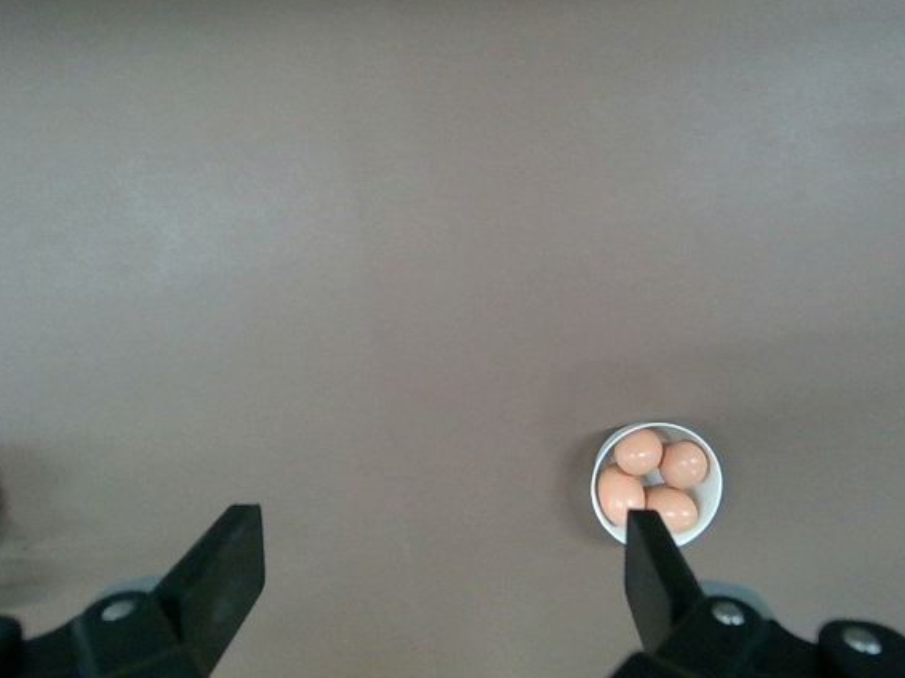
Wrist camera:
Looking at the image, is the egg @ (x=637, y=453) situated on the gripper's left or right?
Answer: Right
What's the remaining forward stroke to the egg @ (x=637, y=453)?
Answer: 36.2 cm
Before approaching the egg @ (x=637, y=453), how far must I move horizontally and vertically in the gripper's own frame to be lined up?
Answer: Right: 14.3 cm, down: 12.0 cm
